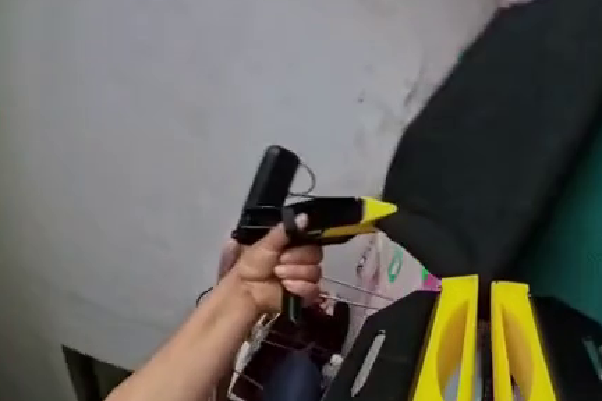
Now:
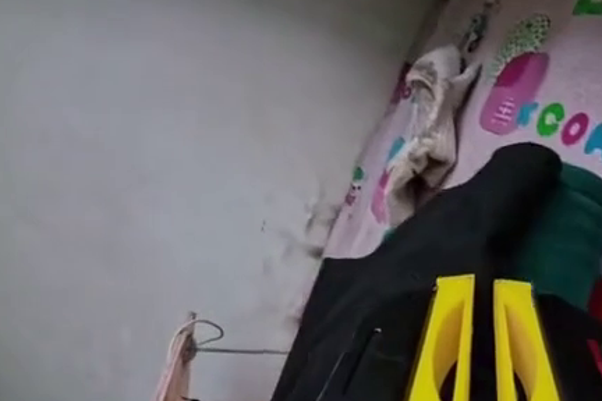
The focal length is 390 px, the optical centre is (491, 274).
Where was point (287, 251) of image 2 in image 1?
[383, 124]
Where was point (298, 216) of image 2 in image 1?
[397, 91]
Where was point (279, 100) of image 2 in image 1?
out of view
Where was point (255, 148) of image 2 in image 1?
[361, 25]
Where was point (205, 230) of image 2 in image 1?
[299, 102]
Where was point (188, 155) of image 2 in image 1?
[292, 26]
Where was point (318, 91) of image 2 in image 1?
out of view
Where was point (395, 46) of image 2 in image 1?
out of view
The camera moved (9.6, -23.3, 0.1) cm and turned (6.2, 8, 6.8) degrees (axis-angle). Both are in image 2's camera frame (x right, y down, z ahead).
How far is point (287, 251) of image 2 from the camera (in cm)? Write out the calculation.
Same point in image 1: (383, 124)
Lens distortion: too large to triangulate
Depth by eye: about 131.4 cm
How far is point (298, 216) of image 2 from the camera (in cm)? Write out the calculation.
Same point in image 1: (397, 91)
Lens distortion: too large to triangulate
Depth by eye: about 128.0 cm
